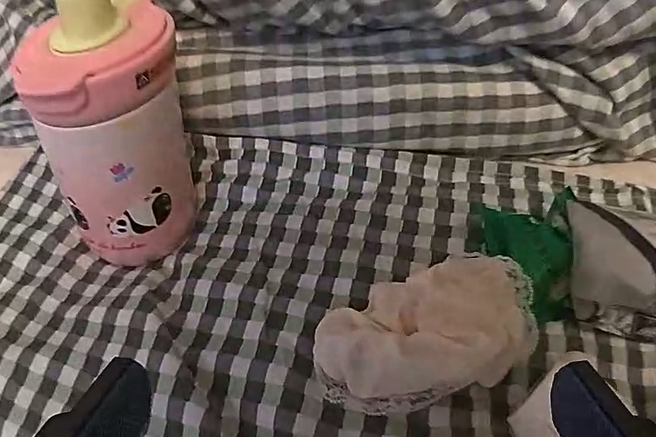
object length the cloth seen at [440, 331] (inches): 4
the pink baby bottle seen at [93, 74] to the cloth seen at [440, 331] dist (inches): 7
